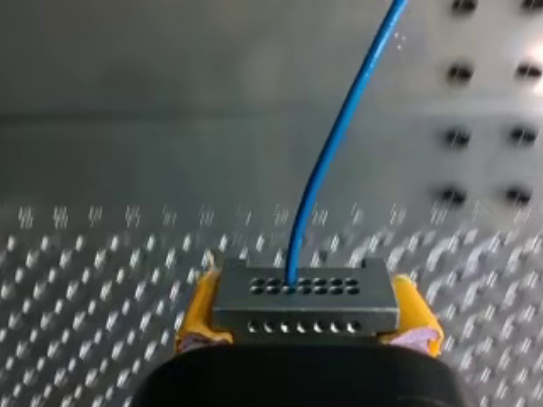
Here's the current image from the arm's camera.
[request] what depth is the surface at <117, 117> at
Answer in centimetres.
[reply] ~26.2 cm.
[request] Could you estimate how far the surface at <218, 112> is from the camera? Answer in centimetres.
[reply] ~25.4 cm.
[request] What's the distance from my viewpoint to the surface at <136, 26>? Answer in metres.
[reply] ~0.247 m.
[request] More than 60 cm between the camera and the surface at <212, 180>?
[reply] No.
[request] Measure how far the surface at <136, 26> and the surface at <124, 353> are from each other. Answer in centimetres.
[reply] ~18.2 cm.
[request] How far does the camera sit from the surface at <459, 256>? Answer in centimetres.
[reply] ~25.8 cm.
